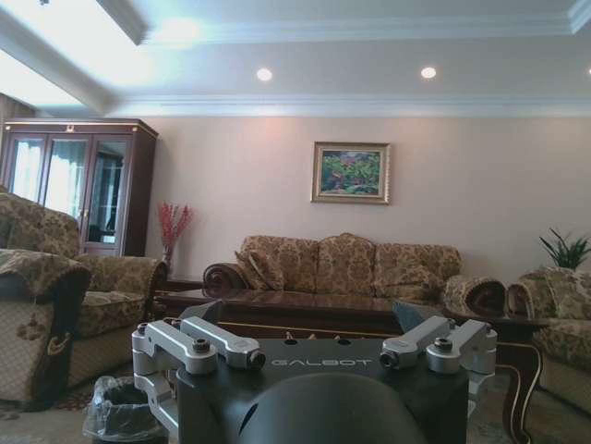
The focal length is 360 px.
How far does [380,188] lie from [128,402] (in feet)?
9.554

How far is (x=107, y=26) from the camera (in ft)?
9.042

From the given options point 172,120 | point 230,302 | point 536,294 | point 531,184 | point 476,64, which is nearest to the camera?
point 230,302

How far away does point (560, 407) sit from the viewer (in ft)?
6.032

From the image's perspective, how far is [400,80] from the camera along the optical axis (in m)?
3.280

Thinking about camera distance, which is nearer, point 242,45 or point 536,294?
point 536,294

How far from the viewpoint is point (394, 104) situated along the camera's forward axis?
3.572 metres

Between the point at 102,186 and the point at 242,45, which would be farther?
the point at 102,186

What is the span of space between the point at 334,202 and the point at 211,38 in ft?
5.854

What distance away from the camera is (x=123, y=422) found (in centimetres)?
94.9

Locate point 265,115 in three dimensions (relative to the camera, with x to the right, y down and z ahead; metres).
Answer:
(-0.257, -1.132, 3.743)

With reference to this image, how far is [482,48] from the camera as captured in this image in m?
2.763

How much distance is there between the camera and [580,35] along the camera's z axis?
2562 millimetres

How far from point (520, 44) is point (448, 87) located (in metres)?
0.722

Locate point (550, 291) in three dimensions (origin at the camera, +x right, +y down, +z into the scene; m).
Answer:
(1.536, 0.397, 2.102)

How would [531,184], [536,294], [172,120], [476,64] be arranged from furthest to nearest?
[172,120], [531,184], [476,64], [536,294]

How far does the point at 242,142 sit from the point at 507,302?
2.732 meters

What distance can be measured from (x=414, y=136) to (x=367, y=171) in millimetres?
573

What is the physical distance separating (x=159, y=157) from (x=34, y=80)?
49.04 inches

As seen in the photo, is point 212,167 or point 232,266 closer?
point 232,266

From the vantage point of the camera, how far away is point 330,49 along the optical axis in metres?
2.890

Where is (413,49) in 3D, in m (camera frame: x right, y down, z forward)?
(0.969, -1.377, 2.820)

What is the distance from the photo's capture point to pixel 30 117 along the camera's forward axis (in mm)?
3904
